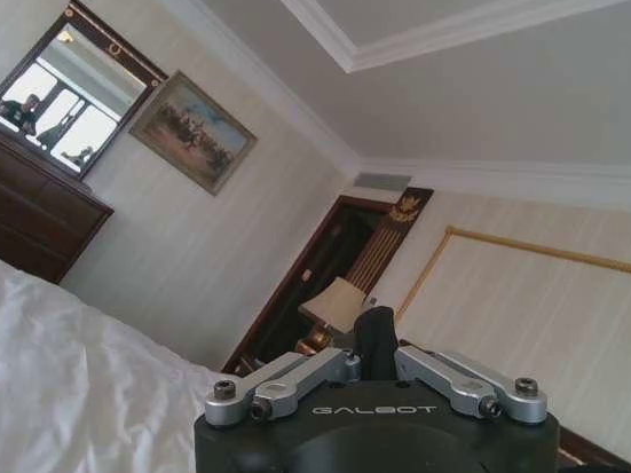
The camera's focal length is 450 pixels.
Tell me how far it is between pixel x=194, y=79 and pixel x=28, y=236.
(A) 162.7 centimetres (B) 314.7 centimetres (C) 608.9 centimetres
A
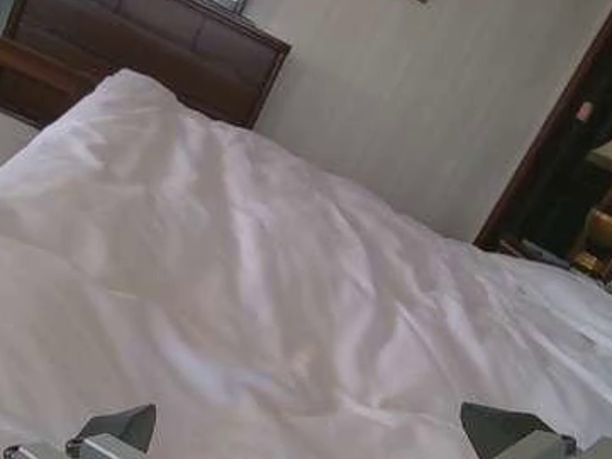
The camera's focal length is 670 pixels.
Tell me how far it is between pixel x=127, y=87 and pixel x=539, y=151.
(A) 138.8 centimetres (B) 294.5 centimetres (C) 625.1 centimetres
B
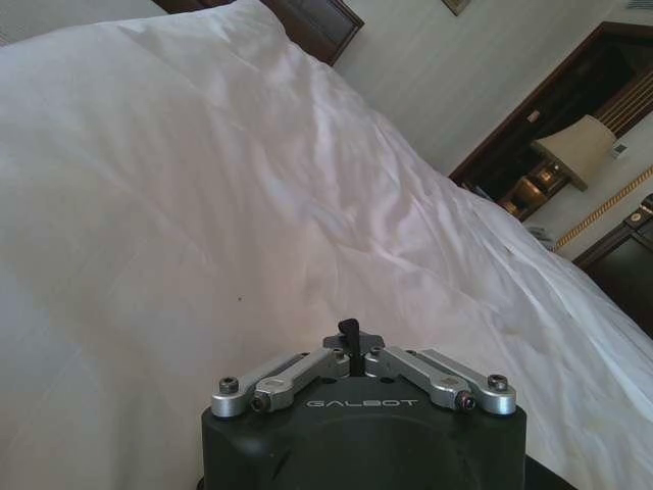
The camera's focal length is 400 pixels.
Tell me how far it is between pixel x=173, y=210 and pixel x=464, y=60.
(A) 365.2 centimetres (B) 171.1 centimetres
A
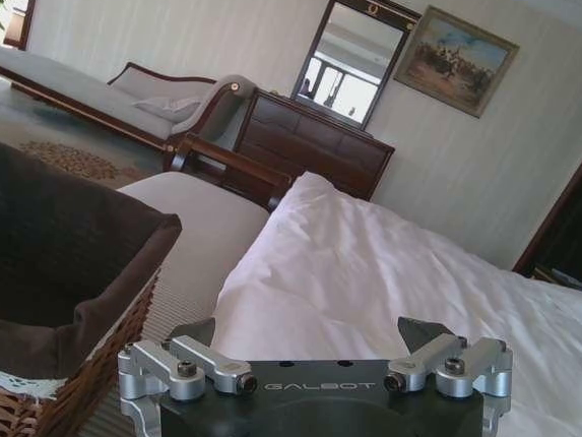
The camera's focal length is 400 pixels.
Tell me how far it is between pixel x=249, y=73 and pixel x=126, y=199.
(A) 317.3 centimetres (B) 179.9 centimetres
A
